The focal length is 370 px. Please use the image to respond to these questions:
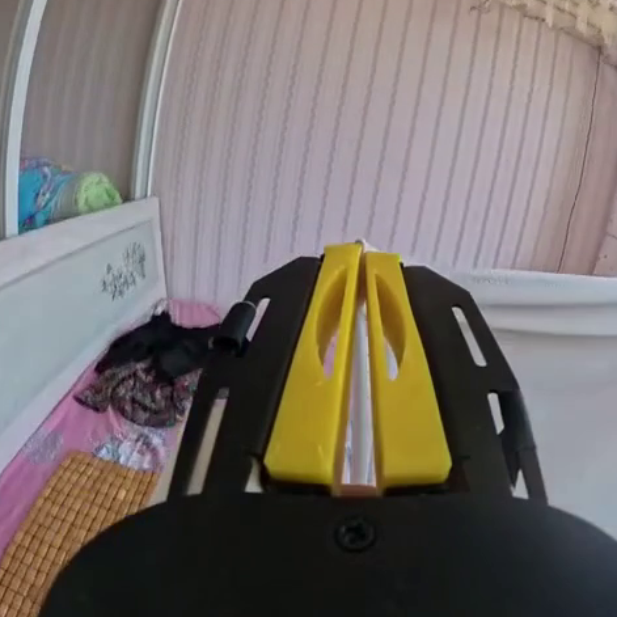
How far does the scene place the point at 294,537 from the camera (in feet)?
0.173

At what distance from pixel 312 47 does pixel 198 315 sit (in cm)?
137.7

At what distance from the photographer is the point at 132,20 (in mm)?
1285

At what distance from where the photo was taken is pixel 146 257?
1656 millimetres

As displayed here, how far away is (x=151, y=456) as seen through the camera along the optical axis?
1002 millimetres

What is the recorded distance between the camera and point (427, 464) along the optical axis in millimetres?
64

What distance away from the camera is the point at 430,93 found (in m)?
1.483

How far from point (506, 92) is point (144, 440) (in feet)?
7.024

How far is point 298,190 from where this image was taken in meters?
1.684

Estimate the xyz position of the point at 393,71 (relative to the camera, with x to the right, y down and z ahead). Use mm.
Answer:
(374, -1100, 1447)

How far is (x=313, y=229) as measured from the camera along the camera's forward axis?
1.759m

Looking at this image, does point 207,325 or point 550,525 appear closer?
point 550,525

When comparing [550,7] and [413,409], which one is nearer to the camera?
[413,409]

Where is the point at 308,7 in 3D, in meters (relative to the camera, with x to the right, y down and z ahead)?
(-0.052, -1.370, 1.331)

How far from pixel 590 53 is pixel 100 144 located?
268.9 cm

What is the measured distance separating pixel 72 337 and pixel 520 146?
2.196 meters

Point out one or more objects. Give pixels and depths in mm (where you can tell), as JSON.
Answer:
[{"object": "wall", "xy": [366, 76], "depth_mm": 1462}, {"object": "garment", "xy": [588, 377]}]

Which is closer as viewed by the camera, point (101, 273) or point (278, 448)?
point (278, 448)
